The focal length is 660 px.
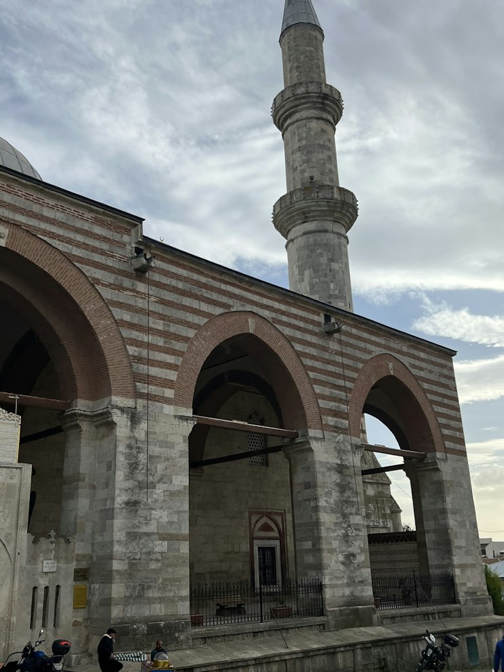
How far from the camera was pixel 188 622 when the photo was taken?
11.4m

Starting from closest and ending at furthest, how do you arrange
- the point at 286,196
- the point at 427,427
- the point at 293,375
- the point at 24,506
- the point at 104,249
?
1. the point at 24,506
2. the point at 104,249
3. the point at 293,375
4. the point at 427,427
5. the point at 286,196

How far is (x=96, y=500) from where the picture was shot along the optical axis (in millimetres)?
11196

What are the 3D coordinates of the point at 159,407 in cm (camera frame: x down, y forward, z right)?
(130, 1208, -169)

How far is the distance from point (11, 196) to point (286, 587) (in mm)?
11286

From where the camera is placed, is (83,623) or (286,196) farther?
(286,196)

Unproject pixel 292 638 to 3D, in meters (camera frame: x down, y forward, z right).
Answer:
(5.70, 12.66, 0.77)

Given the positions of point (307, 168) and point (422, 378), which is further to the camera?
point (307, 168)

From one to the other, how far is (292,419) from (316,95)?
14.3 meters

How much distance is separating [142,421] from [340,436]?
5.70m

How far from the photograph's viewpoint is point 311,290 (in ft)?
76.4

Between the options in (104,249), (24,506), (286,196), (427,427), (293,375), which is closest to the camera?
(24,506)

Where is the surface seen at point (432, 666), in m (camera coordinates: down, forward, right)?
(6.81, 13.97, 3.73)

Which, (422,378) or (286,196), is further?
(286,196)

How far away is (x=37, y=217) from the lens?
11385mm

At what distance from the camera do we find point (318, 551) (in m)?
14.2

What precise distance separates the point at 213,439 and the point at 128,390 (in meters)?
7.85

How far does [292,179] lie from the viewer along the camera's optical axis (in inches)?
973

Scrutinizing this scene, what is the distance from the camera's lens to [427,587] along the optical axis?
57.9ft

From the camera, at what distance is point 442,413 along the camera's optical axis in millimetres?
19141

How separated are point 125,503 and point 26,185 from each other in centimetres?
567

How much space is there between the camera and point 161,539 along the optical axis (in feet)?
37.4

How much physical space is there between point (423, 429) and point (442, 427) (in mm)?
703
